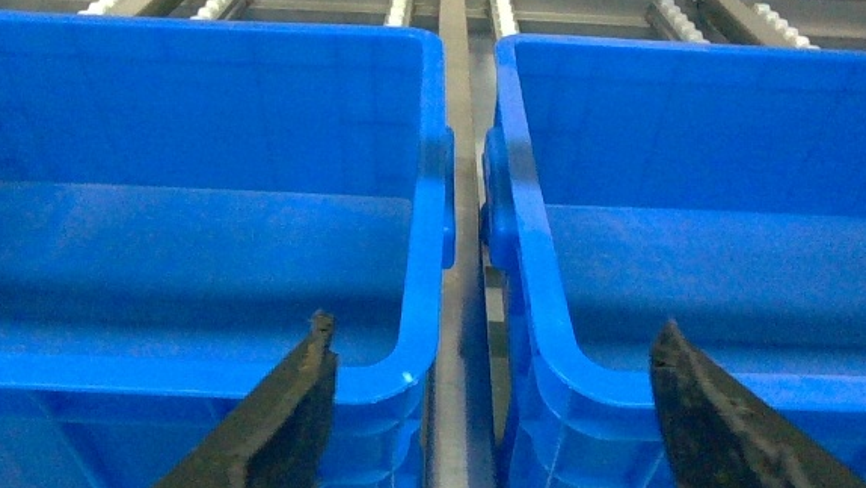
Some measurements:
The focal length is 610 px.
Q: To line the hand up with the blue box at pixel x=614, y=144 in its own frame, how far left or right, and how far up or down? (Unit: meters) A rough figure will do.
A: 0.13m to the right, 0.14m down
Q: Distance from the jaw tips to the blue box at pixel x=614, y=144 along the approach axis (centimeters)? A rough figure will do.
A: around 40cm
